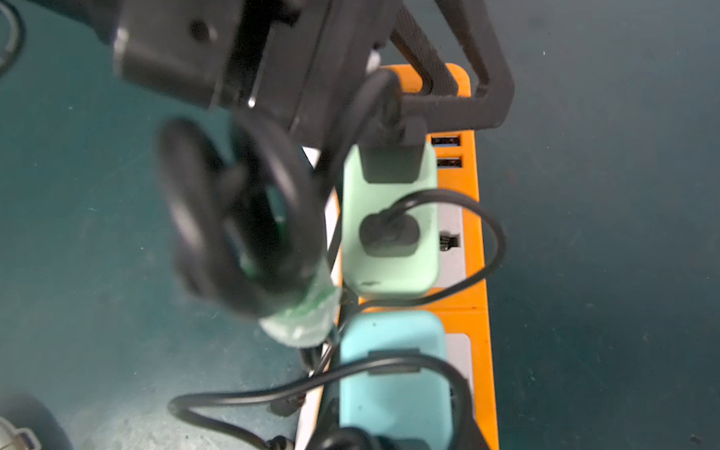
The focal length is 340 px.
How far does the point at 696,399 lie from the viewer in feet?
0.46

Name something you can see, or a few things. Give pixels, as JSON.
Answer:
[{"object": "mint charger", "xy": [389, 275]}, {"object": "black plug", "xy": [394, 161]}, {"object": "teal charger", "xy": [394, 385]}]

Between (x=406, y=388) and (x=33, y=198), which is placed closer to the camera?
(x=406, y=388)

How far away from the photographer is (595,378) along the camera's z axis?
0.15 metres

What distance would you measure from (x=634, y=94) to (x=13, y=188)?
0.35 m

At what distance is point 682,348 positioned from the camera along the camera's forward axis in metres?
0.14

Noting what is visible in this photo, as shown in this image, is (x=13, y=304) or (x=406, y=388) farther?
(x=13, y=304)

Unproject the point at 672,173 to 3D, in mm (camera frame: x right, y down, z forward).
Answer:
(163, -25, 164)

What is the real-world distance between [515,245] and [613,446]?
8.9cm

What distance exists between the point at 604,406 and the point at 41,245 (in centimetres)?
28.6

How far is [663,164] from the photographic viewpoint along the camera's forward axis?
0.17 m

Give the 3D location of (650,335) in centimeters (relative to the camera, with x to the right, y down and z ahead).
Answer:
(13.5, 4.8, 14.7)

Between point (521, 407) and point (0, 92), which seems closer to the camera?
point (521, 407)

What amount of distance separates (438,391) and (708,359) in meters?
0.15

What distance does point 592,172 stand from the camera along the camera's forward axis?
0.17 metres

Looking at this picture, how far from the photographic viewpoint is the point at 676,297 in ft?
0.49

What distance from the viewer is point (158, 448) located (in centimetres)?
16.3

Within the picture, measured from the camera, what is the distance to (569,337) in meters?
0.15
